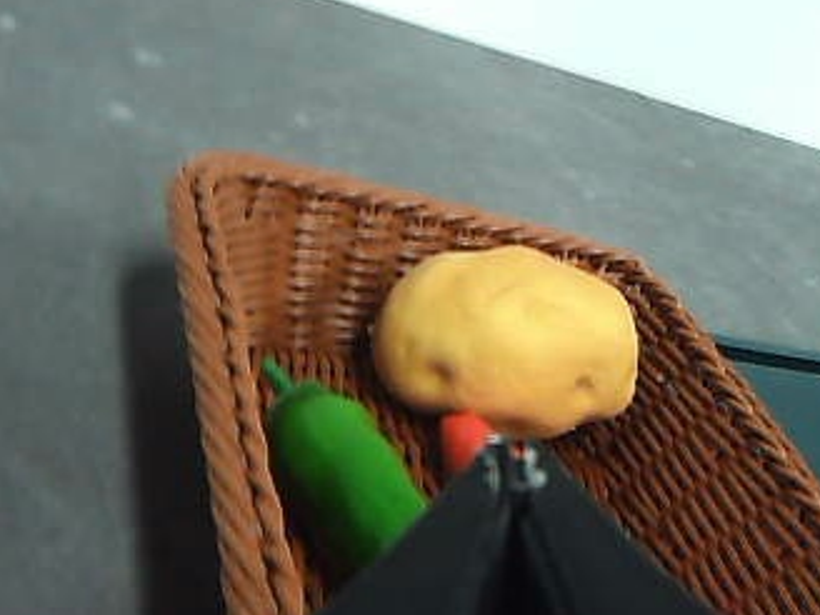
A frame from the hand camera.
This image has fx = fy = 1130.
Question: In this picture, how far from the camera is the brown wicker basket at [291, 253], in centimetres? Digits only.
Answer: 39.0

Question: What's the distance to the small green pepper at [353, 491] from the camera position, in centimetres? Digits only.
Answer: 29.4

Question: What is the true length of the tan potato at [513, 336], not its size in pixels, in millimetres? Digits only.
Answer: 88

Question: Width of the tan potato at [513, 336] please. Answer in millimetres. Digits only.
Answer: 59

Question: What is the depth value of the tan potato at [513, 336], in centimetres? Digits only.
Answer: 35.7

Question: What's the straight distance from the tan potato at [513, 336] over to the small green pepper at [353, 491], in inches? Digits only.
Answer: 3.3

